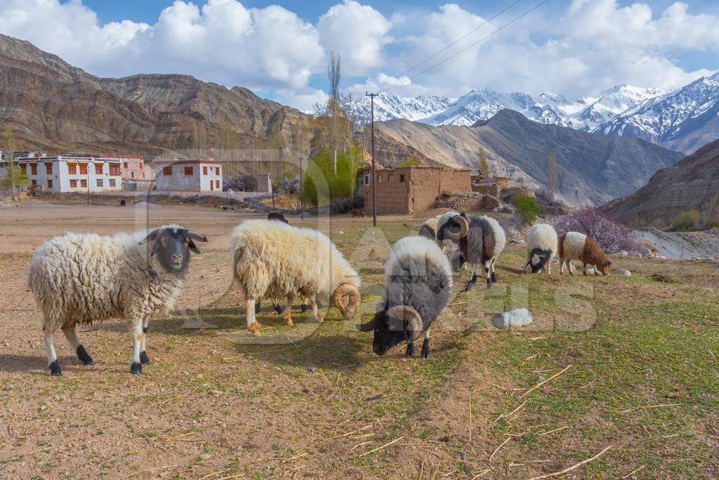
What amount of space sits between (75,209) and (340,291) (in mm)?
41573

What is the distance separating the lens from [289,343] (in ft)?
24.9

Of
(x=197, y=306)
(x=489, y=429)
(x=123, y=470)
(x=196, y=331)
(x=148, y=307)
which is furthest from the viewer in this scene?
(x=197, y=306)

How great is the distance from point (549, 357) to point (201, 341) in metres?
4.96

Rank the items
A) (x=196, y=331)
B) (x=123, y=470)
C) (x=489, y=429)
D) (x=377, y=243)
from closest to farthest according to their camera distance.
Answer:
1. (x=123, y=470)
2. (x=489, y=429)
3. (x=196, y=331)
4. (x=377, y=243)

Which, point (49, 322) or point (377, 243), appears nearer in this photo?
point (49, 322)

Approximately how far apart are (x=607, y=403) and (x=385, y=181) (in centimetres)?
4060

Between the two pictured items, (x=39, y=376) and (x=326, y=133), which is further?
(x=326, y=133)

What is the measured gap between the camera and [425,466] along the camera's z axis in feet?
14.7

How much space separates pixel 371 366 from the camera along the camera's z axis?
6.71 meters

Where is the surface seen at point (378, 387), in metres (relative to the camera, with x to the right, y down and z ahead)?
(0.22, 1.77, 6.07)

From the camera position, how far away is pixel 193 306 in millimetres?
9578

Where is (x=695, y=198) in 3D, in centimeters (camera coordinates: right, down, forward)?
(3421, -422, 5147)

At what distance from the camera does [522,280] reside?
469 inches

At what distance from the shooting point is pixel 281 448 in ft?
15.3

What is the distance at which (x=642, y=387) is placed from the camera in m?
5.84

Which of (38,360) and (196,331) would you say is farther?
(196,331)

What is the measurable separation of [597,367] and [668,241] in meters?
29.3

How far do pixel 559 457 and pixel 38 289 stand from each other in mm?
5837

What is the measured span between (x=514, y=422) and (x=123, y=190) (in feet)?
246

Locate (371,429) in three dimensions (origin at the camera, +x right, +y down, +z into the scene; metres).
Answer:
(0.12, 1.91, 5.12)

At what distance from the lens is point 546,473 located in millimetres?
4406

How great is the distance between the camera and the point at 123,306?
6.20m
